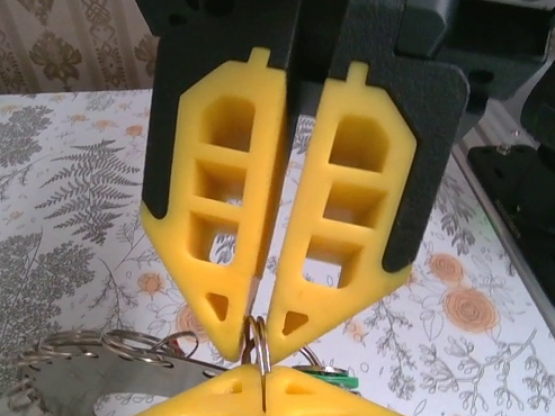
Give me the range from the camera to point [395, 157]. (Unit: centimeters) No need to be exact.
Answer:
Roughly 8 centimeters from the viewpoint.
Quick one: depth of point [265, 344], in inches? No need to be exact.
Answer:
Its depth is about 4 inches.
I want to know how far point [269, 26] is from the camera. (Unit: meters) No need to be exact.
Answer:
0.09 meters, roughly.
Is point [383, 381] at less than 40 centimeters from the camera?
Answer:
Yes
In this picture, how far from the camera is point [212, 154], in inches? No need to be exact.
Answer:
The depth is 3 inches.
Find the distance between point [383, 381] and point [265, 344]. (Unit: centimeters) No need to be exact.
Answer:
My estimate is 23 centimeters.
